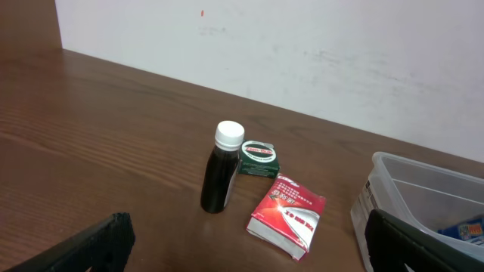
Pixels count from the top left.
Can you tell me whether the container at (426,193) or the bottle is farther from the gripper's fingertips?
container
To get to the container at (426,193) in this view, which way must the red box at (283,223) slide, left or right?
right
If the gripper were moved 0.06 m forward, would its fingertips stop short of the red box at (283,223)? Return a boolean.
true
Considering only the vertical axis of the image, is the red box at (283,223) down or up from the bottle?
down
